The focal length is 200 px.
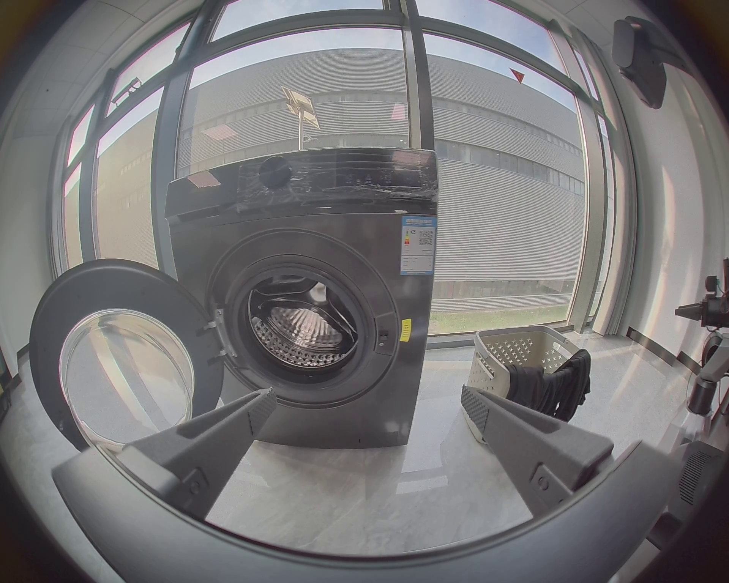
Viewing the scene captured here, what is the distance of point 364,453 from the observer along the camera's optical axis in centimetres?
54.5

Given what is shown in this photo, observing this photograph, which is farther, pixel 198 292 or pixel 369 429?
pixel 369 429

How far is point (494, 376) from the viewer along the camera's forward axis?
0.48 metres

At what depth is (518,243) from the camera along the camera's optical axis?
1.01 meters

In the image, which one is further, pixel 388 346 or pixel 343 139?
pixel 343 139

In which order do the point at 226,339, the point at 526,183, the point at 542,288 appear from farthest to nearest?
1. the point at 542,288
2. the point at 526,183
3. the point at 226,339

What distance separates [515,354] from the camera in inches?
25.81

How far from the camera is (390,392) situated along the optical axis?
465 mm

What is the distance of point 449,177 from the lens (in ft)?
2.95

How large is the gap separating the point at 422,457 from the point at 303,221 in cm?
75.9

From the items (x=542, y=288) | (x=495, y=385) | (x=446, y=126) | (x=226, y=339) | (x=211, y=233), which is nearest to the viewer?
(x=211, y=233)

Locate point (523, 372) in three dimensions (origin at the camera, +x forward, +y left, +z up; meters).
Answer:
(0.390, -0.400, -0.202)

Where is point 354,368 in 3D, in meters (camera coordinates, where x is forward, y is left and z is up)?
(0.443, 0.023, -0.179)

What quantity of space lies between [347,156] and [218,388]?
57.2 centimetres

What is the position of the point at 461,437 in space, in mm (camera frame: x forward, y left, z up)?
(570, -355, -529)

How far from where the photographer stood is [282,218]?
0.33 m

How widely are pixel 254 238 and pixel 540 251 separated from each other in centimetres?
155.6

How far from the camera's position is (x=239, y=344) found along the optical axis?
41.9 cm

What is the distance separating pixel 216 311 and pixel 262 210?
0.26 meters

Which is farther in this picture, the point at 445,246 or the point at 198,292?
the point at 445,246

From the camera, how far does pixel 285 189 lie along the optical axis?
307 millimetres

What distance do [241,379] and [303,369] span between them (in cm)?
17.2

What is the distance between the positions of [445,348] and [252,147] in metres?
1.59
